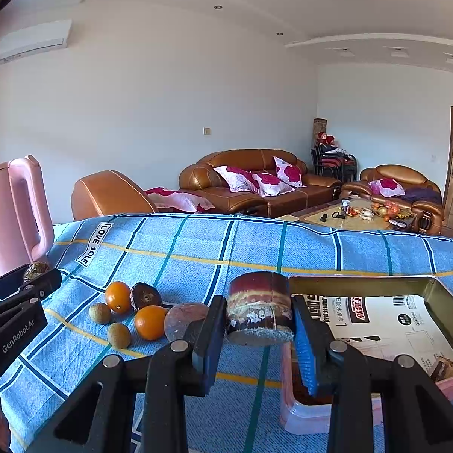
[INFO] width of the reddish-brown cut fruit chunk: 3.0 centimetres
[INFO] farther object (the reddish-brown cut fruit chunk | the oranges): the oranges
